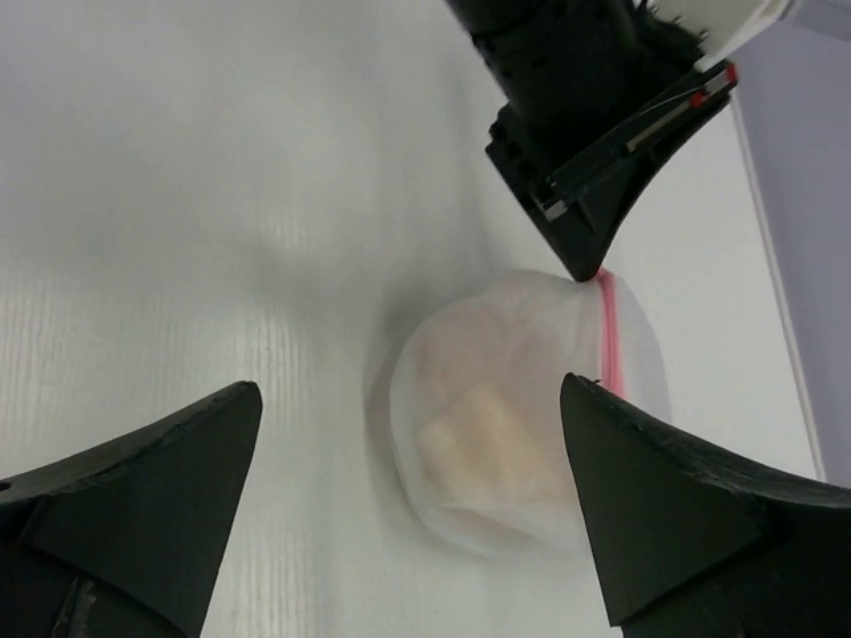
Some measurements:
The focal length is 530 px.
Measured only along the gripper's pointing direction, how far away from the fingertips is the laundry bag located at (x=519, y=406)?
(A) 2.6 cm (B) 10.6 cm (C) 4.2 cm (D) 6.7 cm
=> D
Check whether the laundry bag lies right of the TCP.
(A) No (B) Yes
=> B
